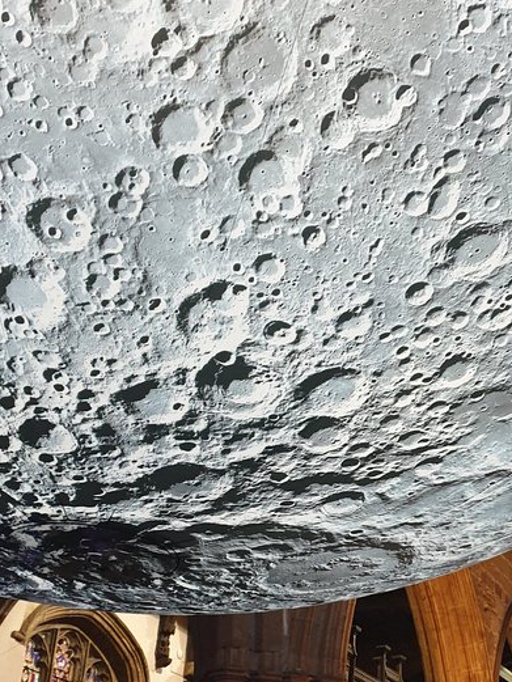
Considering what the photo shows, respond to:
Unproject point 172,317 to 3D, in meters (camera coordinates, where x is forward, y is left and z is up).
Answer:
(0.56, 0.04, 0.01)

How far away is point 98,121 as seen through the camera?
0.50m

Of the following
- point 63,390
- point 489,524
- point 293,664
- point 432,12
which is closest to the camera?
point 432,12

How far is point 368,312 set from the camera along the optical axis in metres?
0.55

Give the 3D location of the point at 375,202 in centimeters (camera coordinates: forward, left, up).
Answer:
(52, -5, 6)

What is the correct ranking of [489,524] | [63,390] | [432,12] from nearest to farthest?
[432,12] → [63,390] → [489,524]

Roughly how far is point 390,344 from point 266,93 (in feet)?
0.46

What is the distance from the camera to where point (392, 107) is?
1.64 feet

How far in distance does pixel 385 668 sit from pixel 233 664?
5828 millimetres

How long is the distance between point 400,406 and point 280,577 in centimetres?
23

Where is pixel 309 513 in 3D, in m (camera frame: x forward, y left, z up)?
(0.70, -0.03, -0.10)

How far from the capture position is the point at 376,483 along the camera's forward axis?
2.20 feet

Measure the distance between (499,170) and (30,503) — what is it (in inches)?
13.3

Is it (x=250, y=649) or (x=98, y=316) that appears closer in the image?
(x=98, y=316)

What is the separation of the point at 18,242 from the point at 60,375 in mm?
78

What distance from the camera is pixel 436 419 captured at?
622 millimetres

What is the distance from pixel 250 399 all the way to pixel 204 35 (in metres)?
0.19

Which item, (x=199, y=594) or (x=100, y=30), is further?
(x=199, y=594)

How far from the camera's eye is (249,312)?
55 centimetres

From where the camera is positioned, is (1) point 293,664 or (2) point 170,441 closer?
(2) point 170,441

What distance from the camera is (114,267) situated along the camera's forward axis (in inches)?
21.3

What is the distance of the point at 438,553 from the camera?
0.78 m

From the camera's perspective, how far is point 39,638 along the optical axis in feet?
37.6
